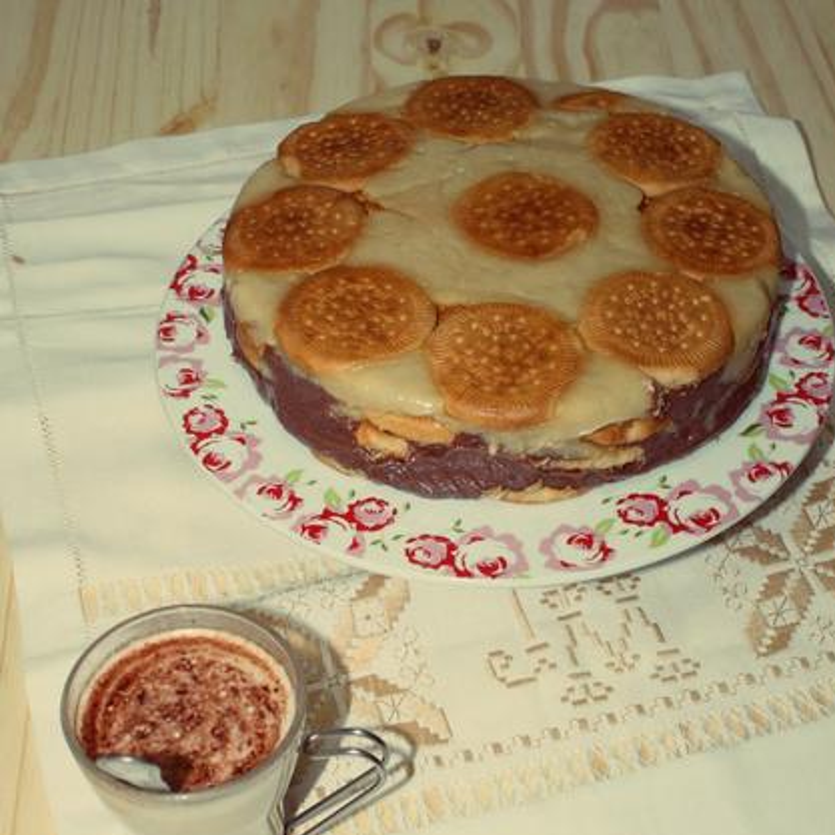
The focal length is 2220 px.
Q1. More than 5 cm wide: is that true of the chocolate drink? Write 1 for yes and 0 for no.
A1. 1

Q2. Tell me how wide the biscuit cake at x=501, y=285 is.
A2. about 22.3 cm

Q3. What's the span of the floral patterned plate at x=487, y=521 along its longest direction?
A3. about 24.3 cm

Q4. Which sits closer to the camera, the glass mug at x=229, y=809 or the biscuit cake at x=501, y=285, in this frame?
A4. the glass mug

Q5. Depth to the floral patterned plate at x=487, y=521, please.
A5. about 87.3 cm

